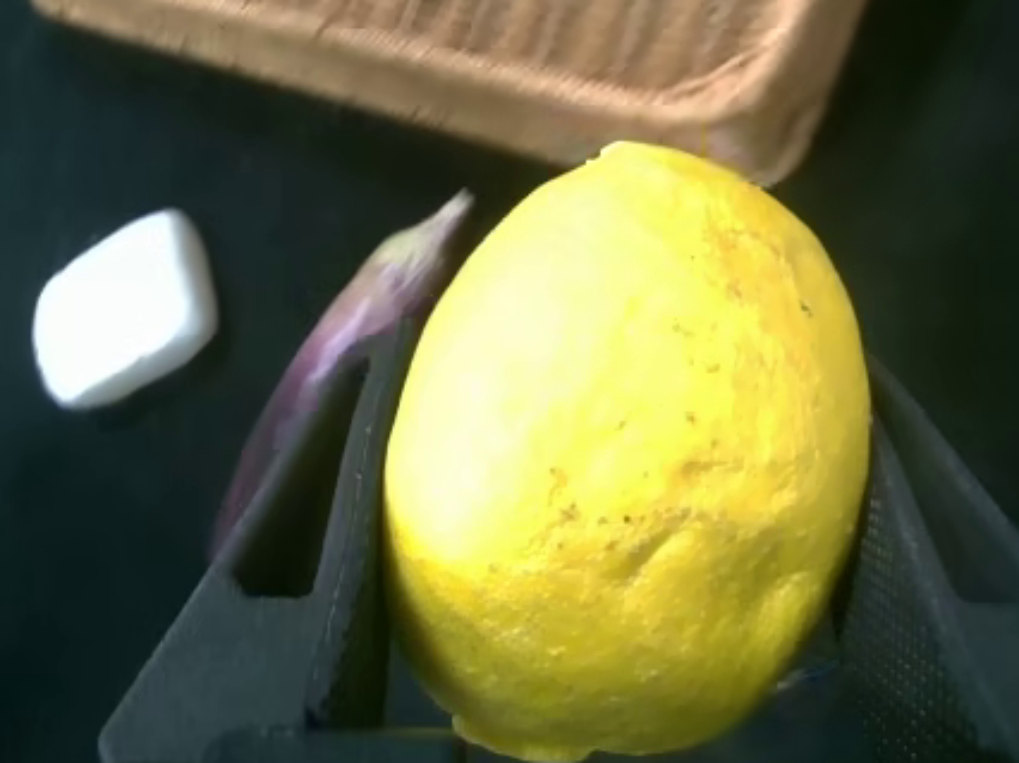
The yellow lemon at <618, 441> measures 6.3 centimetres across.
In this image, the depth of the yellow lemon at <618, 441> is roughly 9.1 centimetres.
